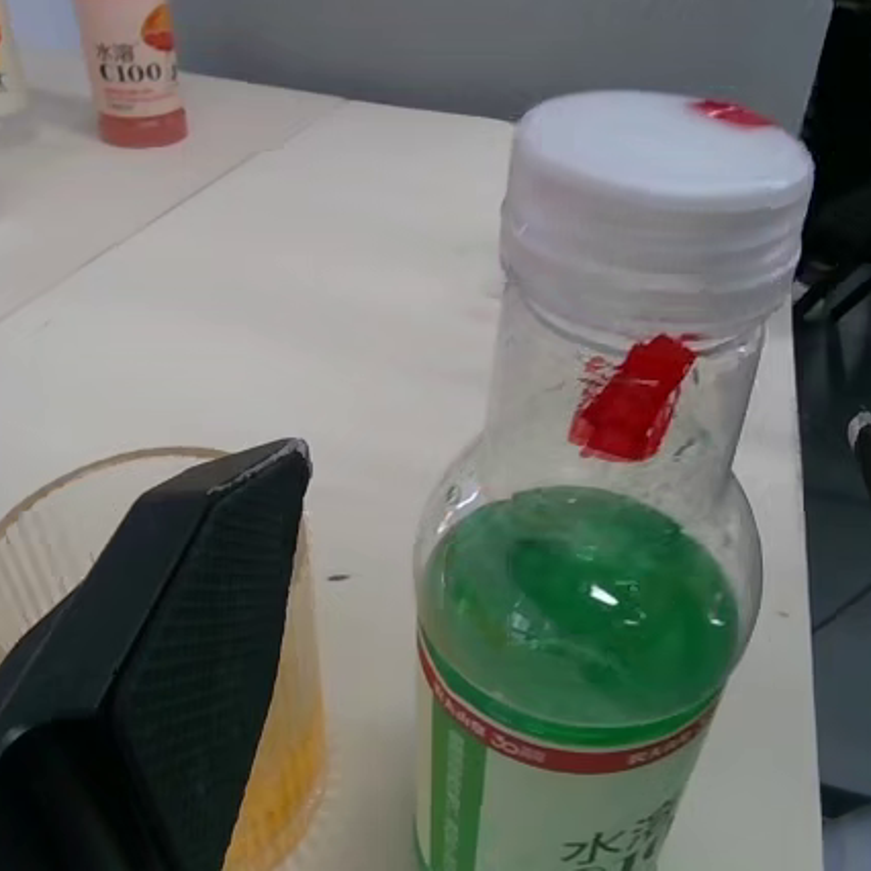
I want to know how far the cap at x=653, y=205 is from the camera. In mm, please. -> Roughly 91 mm.
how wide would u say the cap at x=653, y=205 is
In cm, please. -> Roughly 3.7 cm.
